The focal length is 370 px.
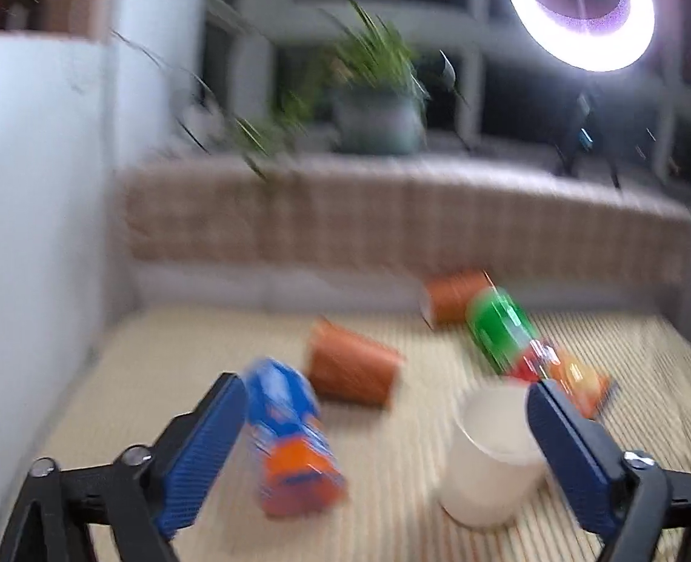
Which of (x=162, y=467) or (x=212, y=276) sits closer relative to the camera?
(x=162, y=467)

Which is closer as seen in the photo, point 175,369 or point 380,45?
point 175,369

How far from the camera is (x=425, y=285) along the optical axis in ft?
1.64

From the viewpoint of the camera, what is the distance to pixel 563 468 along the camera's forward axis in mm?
75

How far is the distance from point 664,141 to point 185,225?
1666 millimetres

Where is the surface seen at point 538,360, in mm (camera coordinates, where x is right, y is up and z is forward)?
(162, -68, 281)

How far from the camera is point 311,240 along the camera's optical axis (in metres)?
0.48

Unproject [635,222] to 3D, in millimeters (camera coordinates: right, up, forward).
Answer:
(440, 91, 440)

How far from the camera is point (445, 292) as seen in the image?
0.46 meters

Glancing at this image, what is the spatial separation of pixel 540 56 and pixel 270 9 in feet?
2.94

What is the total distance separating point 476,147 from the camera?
1.12 metres

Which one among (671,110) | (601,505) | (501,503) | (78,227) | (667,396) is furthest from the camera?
(671,110)

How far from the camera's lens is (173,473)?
0.223ft

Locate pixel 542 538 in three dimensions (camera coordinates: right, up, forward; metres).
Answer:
(0.141, -0.194, 0.200)

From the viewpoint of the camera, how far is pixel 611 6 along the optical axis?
368mm

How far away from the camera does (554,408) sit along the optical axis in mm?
85

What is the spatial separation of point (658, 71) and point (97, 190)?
5.886 ft

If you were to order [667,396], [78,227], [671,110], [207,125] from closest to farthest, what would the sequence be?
1. [667,396]
2. [78,227]
3. [207,125]
4. [671,110]

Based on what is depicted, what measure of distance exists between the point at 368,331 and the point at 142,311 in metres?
0.36

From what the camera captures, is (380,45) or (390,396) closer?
(390,396)

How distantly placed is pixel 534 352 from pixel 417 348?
0.17 meters

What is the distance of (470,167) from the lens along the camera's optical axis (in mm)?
546

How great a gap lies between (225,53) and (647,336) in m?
1.22
